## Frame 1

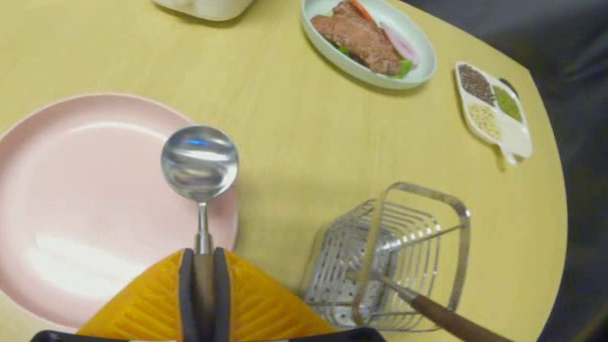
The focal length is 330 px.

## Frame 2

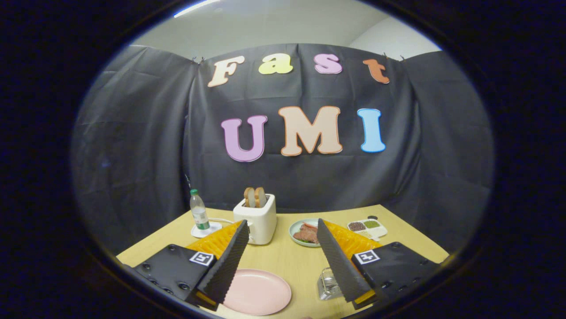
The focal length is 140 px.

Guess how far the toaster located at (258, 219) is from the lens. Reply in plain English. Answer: About 431 mm from the camera.
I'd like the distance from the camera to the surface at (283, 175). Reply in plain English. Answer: Roughly 796 mm from the viewpoint.
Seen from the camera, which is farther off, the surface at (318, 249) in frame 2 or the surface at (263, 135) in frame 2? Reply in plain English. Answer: the surface at (263, 135) in frame 2
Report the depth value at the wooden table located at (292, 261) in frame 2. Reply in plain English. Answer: Looks like 364 mm.
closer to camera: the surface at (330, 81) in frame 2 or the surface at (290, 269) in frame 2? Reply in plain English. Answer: The surface at (290, 269) in frame 2, it seems.
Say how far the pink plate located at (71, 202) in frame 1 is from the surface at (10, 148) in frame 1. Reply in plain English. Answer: Around 76 mm.
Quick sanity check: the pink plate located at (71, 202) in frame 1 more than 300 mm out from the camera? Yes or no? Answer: no
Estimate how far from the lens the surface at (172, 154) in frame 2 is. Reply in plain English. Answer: Maybe 749 mm.
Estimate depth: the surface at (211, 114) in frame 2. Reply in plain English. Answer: It's 789 mm away.
